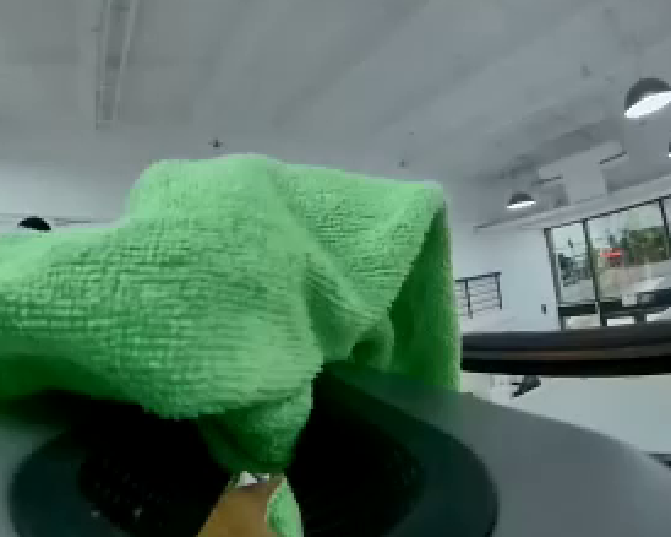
Depth estimate for the point at <153, 62>, please.
10.1 feet

Find the distance between the point at <537, 50> and the camera.
11.6 feet

How much farther off is the point at <522, 199> than the point at <358, 33>?
10.5 feet

